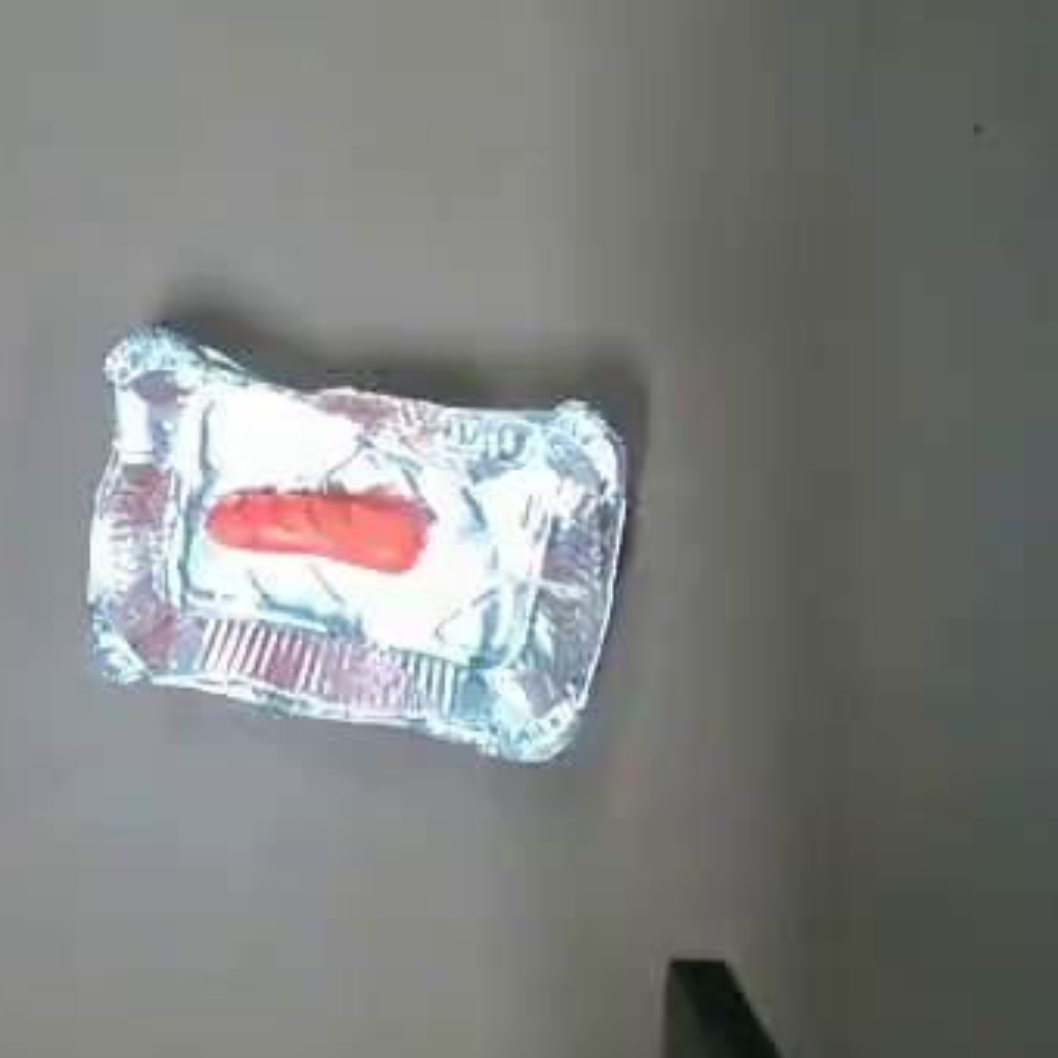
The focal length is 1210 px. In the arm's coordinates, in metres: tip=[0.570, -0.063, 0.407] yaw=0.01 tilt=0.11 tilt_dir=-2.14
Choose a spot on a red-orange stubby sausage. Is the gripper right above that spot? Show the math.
Red-orange stubby sausage: at (318, 530)
Going straight down, the gripper lands at: (431, 510)
Gap right in the picture ≈ -0.049 m
Gap up in the picture ≈ -0.009 m
Picture right, in the arm's axes = (cos(yaw), sin(yaw)) = (cos(0.01), sin(0.01)) = (1.000, 0.010)
Picture up, in the arm's axes = (-sin(yaw), cos(yaw)) = (-0.010, 1.000)
Move = gap right · picture right + gap up · picture up = -0.049 · (1.000, 0.010) + (-0.009) · (-0.010, 1.000) = (-0.049, -0.009) m
New position = tip + move = (0.570, -0.063) + (-0.049, -0.009) = (0.521, -0.072) m
Length of the move = √((-0.049)² + (-0.009)²) = 0.050 m
Lined up (within 0.02 m)? 0.050 ≥ 0.02, so no
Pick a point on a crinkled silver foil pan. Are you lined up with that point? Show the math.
Crinkled silver foil pan: at (518, 695)
Going straight down, the gripper lands at: (431, 510)
Gap right in the picture ≈ 0.038 m
Gap up in the picture ≈ -0.080 m
Picture right, in the arm's axes = (cos(yaw), sin(yaw)) = (cos(0.01), sin(0.01)) = (1.000, 0.010)
Picture up, in the arm's axes = (-sin(yaw), cos(yaw)) = (-0.010, 1.000)
Move = gap right · picture right + gap up · picture up = 0.038 · (1.000, 0.010) + (-0.080) · (-0.010, 1.000) = (0.039, -0.080) m
New position = tip + move = (0.570, -0.063) + (0.039, -0.080) = (0.609, -0.143) m
Length of the move = √(0.039² + (-0.080)²) = 0.089 m
Lined up (within 0.02 m)? 0.089 ≥ 0.02, so no
